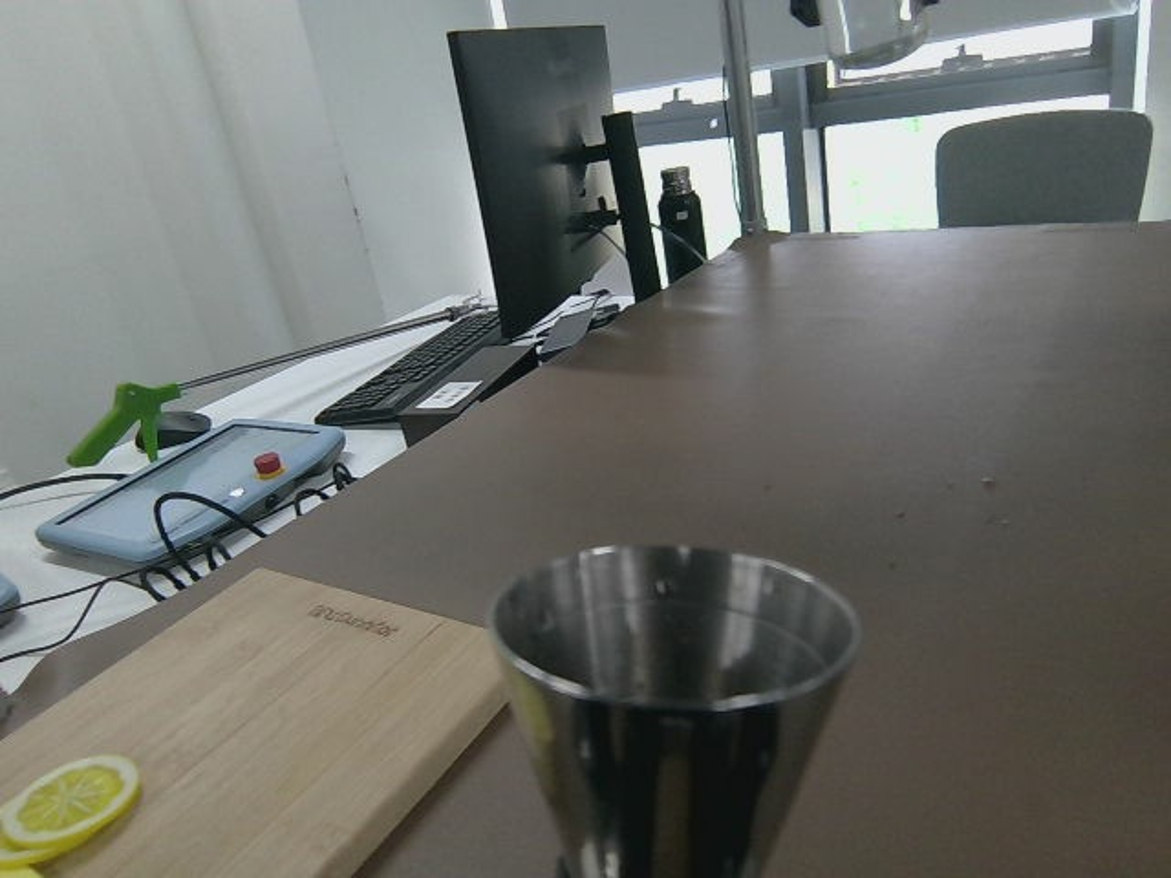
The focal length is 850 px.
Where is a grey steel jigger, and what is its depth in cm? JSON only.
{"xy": [672, 672], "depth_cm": 12.5}
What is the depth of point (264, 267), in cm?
250.1
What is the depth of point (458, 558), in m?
0.589
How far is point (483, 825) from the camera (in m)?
0.373
